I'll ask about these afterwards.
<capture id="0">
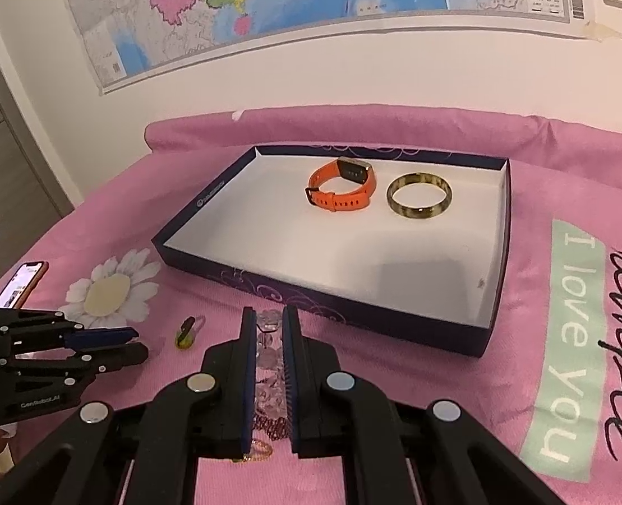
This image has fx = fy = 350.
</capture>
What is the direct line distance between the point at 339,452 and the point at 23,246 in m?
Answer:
1.578 metres
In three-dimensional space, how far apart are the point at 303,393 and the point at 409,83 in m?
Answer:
0.379 metres
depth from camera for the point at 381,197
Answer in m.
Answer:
0.320 metres
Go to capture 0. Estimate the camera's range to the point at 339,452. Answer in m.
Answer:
0.066 metres
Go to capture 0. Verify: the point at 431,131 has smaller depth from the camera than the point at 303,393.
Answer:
no
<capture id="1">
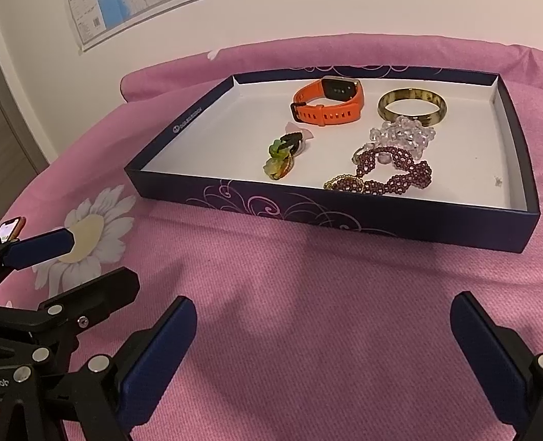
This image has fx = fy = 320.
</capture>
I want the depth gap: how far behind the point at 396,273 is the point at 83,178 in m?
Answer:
0.194 metres
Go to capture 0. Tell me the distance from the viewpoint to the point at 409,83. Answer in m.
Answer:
0.355 metres
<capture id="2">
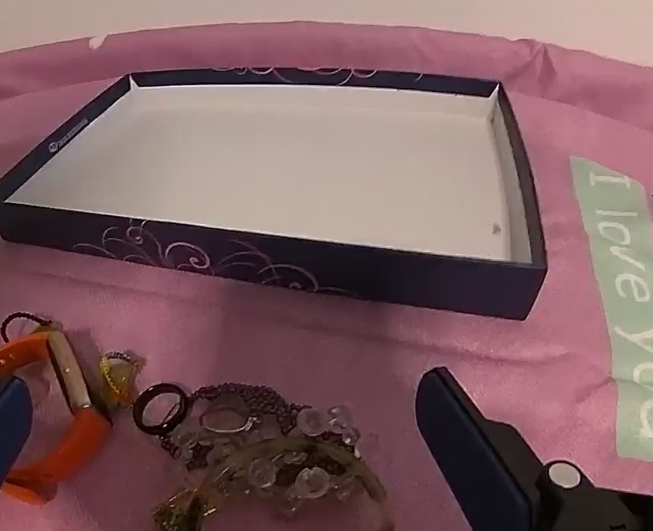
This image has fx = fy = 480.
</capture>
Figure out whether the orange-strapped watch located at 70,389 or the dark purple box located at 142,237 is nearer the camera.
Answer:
the orange-strapped watch
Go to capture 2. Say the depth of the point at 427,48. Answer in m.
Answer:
0.359 metres
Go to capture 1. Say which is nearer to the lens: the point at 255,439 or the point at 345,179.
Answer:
the point at 255,439
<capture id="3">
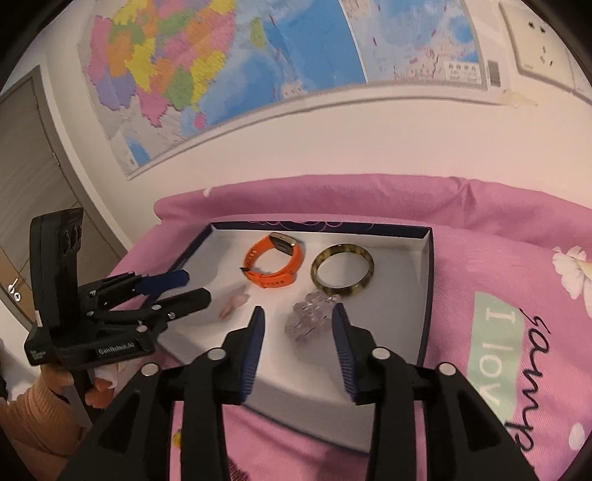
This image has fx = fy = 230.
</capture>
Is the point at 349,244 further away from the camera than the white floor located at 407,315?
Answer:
yes
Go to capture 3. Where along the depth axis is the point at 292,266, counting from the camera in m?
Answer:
0.225 metres
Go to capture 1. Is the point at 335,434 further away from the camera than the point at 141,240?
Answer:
no
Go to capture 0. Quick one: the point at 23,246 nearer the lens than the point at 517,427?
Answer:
no
